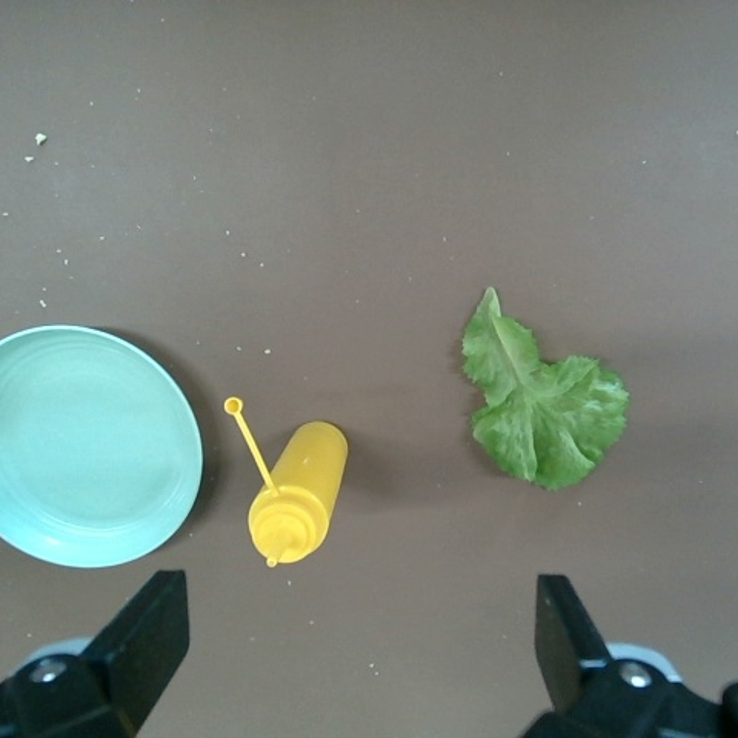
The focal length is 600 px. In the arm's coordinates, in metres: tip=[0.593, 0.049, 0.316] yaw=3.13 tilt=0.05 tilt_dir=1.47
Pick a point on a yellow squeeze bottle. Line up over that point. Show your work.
Yellow squeeze bottle: pixel (291, 508)
Going straight down, the gripper lands at: (391, 380)
Offset right in the image ~ -0.054 m
Offset up in the image ~ -0.047 m
Image right, in the arm's axes = (cos(yaw), sin(yaw)) = (cos(3.13), sin(3.13)) = (-1.000, 0.012)
Image up, in the arm's axes = (-sin(yaw), cos(yaw)) = (-0.012, -1.000)
Move = offset right * image right + offset up * image up = -0.054 * (-1.000, 0.012) + (-0.047) * (-0.012, -1.000) = (0.055, 0.046) m
New position = tip + move = (0.593, 0.049) + (0.055, 0.046) = (0.648, 0.095) m
Length of the move = sqrt(0.055**2 + 0.046**2) = 0.072 m
Lined up before the move (within 0.02 m)? 0.072 >= 0.02, so no
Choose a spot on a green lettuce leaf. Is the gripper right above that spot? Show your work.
Green lettuce leaf: pixel (548, 423)
Going straight down, the gripper lands at: (391, 380)
Offset right in the image ~ 0.125 m
Offset up in the image ~ -0.035 m
Image right, in the arm's axes = (cos(yaw), sin(yaw)) = (cos(3.13), sin(3.13)) = (-1.000, 0.012)
Image up, in the arm's axes = (-sin(yaw), cos(yaw)) = (-0.012, -1.000)
Move = offset right * image right + offset up * image up = 0.125 * (-1.000, 0.012) + (-0.035) * (-0.012, -1.000) = (-0.125, 0.037) m
New position = tip + move = (0.593, 0.049) + (-0.125, 0.037) = (0.468, 0.086) m
Length of the move = sqrt((-0.125)**2 + 0.037**2) = 0.130 m
Lined up (within 0.02 m)? 0.130 >= 0.02, so no
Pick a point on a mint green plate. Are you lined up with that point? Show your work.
Mint green plate: pixel (73, 437)
Going straight down, the gripper lands at: (391, 380)
Offset right in the image ~ -0.259 m
Offset up in the image ~ -0.043 m
Image right, in the arm's axes = (cos(yaw), sin(yaw)) = (cos(3.13), sin(3.13)) = (-1.000, 0.012)
Image up, in the arm's axes = (-sin(yaw), cos(yaw)) = (-0.012, -1.000)
Move = offset right * image right + offset up * image up = -0.259 * (-1.000, 0.012) + (-0.043) * (-0.012, -1.000) = (0.260, 0.040) m
New position = tip + move = (0.593, 0.049) + (0.260, 0.040) = (0.853, 0.089) m
Length of the move = sqrt(0.260**2 + 0.040**2) = 0.263 m
Lined up (within 0.02 m)? 0.263 >= 0.02, so no
